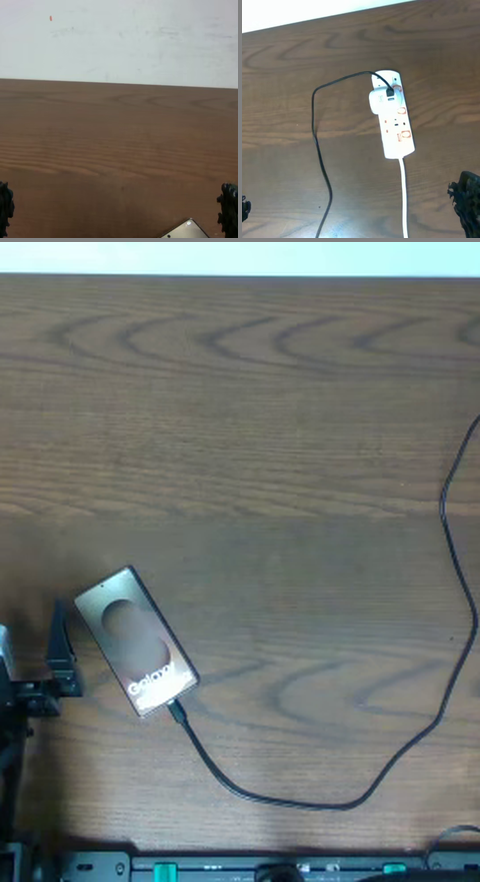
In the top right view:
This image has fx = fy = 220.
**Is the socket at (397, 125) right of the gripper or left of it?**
right

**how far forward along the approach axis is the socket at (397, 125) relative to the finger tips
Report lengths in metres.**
0.353

